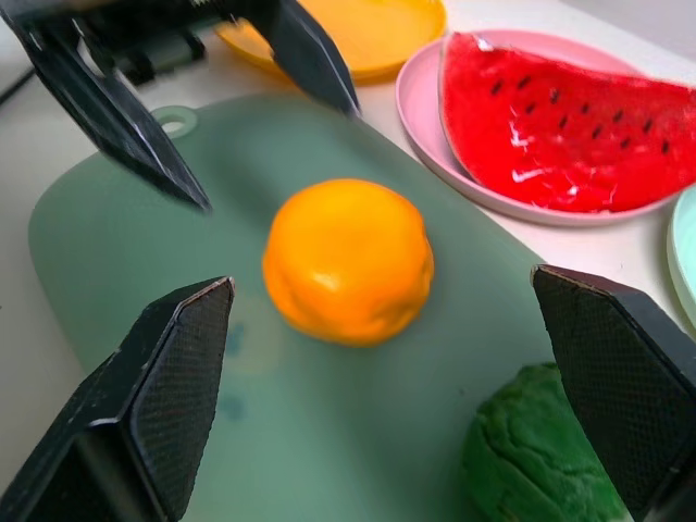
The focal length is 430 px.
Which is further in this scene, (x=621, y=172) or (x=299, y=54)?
(x=621, y=172)

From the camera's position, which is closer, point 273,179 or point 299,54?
point 299,54

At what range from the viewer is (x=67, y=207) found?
22.7 centimetres

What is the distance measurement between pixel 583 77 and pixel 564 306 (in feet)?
0.613

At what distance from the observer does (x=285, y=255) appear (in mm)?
164

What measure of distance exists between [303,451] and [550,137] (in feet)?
0.664

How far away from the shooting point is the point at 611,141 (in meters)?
0.226

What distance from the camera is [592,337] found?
3.05 inches

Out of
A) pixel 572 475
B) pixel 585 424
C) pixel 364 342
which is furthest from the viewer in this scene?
pixel 364 342

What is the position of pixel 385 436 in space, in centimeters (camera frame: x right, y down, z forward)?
(1.7, 7.0, 17.0)

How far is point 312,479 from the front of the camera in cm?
16.0

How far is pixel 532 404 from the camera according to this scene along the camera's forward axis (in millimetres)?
130

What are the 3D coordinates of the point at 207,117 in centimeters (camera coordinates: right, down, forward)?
(-8.7, -9.2, 27.6)

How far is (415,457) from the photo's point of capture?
0.544ft

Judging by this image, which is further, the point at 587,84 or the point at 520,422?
the point at 587,84

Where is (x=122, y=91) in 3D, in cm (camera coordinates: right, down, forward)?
(-6.8, -5.2, 13.2)

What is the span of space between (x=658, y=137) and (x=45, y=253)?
0.316m

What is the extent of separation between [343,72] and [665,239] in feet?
0.678

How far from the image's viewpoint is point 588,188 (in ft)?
0.772

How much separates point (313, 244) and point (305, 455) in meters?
0.082

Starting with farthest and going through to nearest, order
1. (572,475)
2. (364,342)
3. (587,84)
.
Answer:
(587,84) > (364,342) > (572,475)

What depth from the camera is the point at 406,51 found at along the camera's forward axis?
1.100 ft

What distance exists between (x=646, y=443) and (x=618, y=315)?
19 mm
